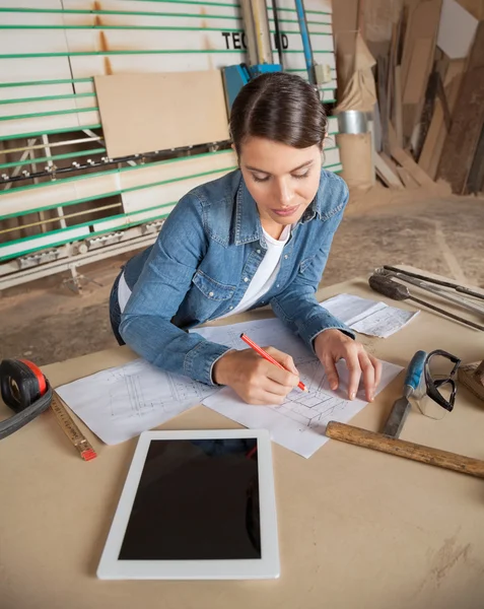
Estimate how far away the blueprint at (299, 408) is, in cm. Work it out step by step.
Edges: (213, 328), (379, 392)
True size ≈ 33.6 cm
Size in the image = √((379 - 213)² + (392 - 328)²) = 178 px
Focal length ≈ 490 px
Distance = focal length · true size / size in the image = 490 · 33.6 / 178 = 92.5 cm
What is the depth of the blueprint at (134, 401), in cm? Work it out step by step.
Edges: (89, 430), (208, 386)
True size ≈ 25.5 cm
Size in the image = √((208 - 89)² + (430 - 386)²) = 127 px
Distance = focal length · true size / size in the image = 490 · 25.5 / 127 = 98.4 cm
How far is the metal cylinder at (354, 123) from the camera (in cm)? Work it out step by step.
Edges: (337, 120), (368, 120)
True size ≈ 34.5 cm
Size in the image = 368 - 337 = 31 px
Distance = focal length · true size / size in the image = 490 · 34.5 / 31 = 545.3 cm
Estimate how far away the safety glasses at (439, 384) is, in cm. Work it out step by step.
Edges: (445, 351), (438, 406)
True size ≈ 10.7 cm
Size in the image = √((445 - 438)² + (406 - 351)²) = 55 px
Distance = focal length · true size / size in the image = 490 · 10.7 / 55 = 95.3 cm
